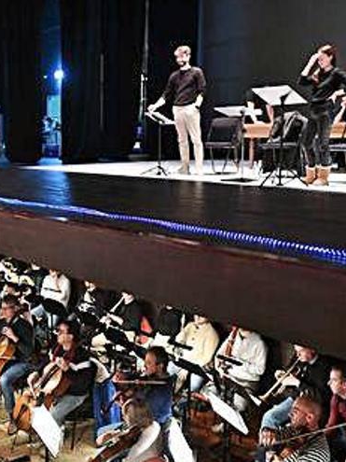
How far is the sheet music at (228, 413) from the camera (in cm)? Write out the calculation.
Opposite edges: (202, 393), (248, 430)
True size ≈ 34.0 cm
Size in the image = √((248 − 202)² + (430 − 393)²) = 59 px
Focal length ≈ 650 px
Depth = focal length × true size ÷ size in the image = 650 × 34.0 ÷ 59 = 374.6 cm
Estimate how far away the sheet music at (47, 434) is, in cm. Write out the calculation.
Opposite edges: (31, 407), (60, 449)
True size ≈ 34.8 cm
Size in the image = √((60 − 31)² + (449 − 407)²) = 51 px
Depth = focal length × true size ÷ size in the image = 650 × 34.8 ÷ 51 = 443.5 cm
